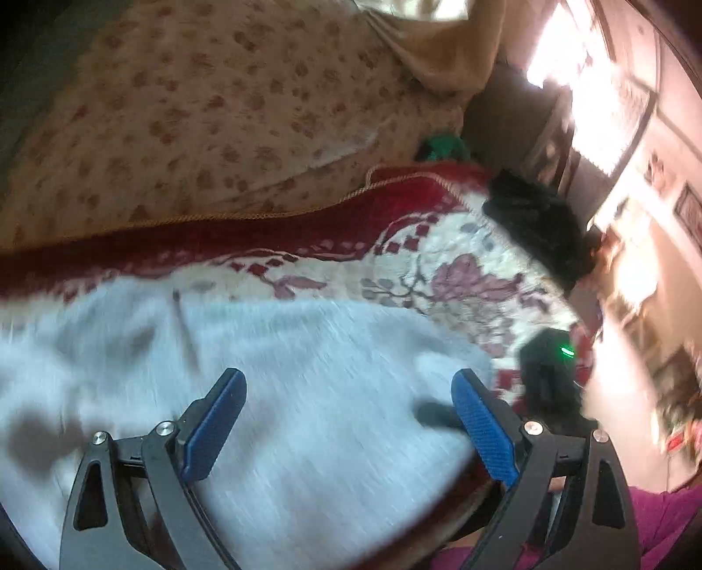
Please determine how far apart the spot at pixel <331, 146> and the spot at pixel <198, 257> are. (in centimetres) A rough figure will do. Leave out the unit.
32
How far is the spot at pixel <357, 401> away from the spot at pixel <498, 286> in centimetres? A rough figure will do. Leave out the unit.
31
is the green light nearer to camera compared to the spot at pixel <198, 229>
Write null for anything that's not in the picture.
yep
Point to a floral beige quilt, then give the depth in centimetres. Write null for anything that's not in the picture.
<197, 122>, 32 centimetres
